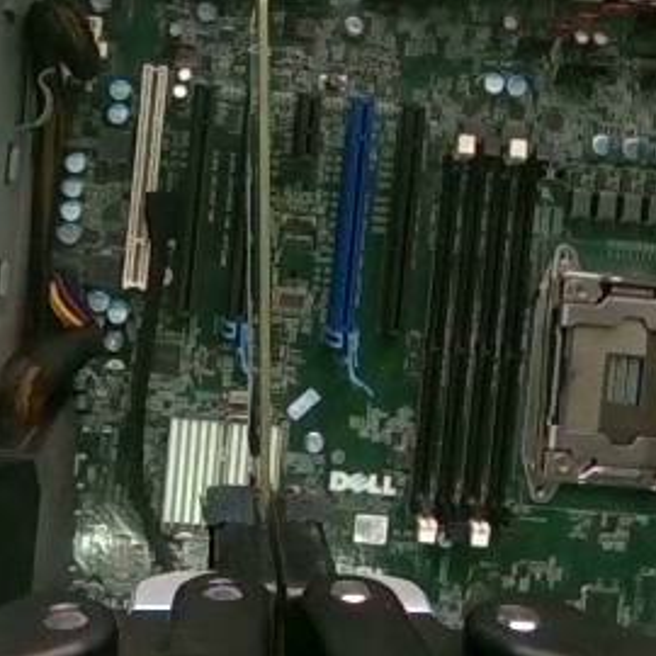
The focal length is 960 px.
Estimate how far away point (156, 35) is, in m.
0.378
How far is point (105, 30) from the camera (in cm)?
37.8
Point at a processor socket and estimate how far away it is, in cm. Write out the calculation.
Position in the image: (623, 360)
Opposite edges: (615, 485), (630, 277)
Size in the image = sqrt((630 - 615)^2 + (485 - 277)^2) = 209 px
Physical size ≈ 8.3 cm
Distance from the camera = focal length * physical size / size in the image = 960 * 8.3 / 209 = 38.1 cm
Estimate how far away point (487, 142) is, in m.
0.364
